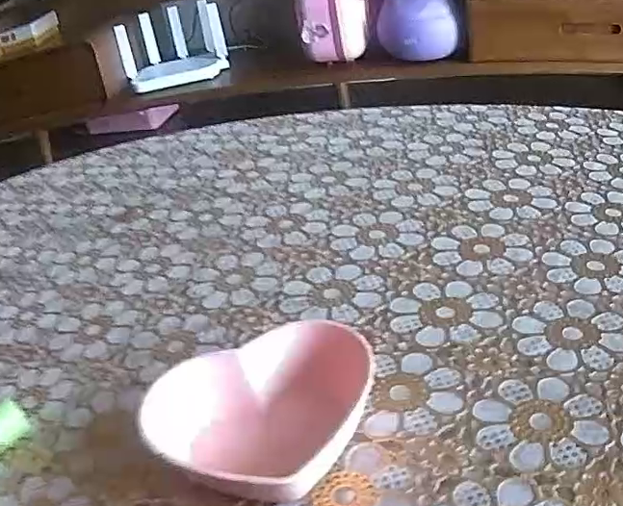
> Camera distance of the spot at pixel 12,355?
31 centimeters
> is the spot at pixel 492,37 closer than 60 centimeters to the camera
no
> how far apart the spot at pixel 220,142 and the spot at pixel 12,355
20 centimeters
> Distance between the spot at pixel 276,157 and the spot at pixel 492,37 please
114 centimeters
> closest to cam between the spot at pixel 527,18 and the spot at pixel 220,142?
the spot at pixel 220,142
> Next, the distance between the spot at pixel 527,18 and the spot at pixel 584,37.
12 centimeters
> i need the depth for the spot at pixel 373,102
176 centimeters
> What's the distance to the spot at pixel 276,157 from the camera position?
42 centimeters
